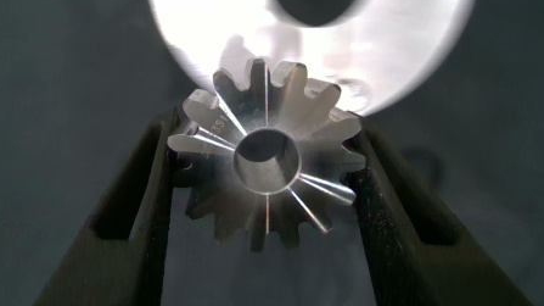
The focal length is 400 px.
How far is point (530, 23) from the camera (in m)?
0.19
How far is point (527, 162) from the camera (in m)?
0.20
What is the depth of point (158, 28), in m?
0.18
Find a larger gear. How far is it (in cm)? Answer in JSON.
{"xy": [244, 171], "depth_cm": 10.2}
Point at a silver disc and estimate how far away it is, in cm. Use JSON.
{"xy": [381, 48], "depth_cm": 17.7}
